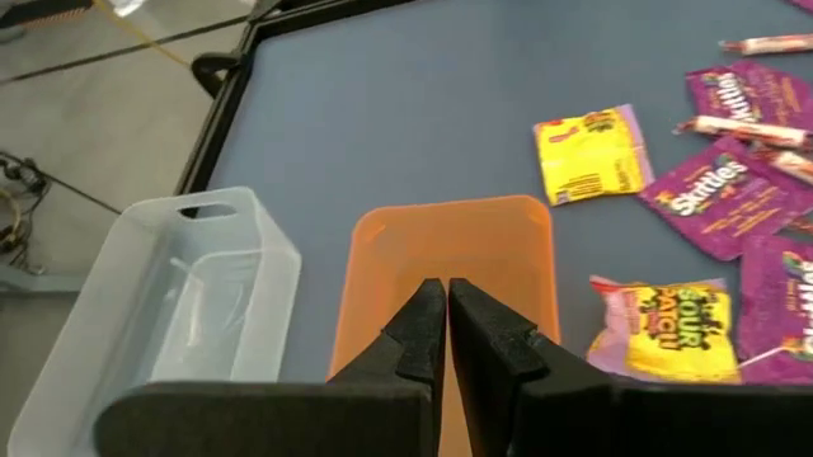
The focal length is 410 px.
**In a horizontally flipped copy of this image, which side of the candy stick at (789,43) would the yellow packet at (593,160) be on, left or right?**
right

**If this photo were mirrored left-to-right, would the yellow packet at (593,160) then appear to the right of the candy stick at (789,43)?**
yes

